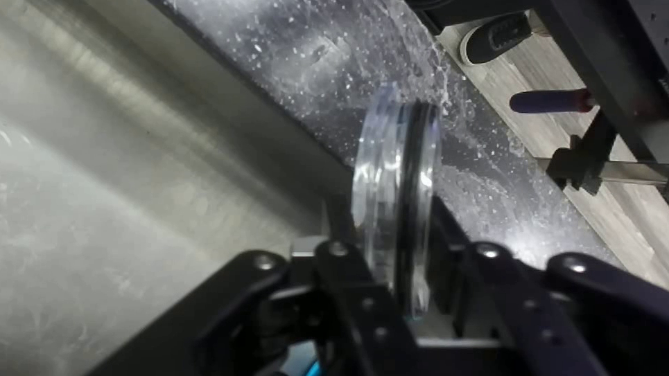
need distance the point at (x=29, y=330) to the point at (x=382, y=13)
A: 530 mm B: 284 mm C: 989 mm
B
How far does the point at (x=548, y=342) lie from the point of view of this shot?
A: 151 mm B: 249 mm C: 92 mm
C
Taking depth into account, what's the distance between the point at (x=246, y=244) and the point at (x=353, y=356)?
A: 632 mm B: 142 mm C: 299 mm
C
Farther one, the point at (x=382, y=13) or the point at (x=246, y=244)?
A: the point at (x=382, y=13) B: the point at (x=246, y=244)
B
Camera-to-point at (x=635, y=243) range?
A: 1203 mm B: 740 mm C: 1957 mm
C
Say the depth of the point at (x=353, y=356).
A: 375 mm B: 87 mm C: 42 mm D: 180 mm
B
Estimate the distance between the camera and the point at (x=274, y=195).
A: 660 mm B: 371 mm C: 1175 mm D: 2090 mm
B
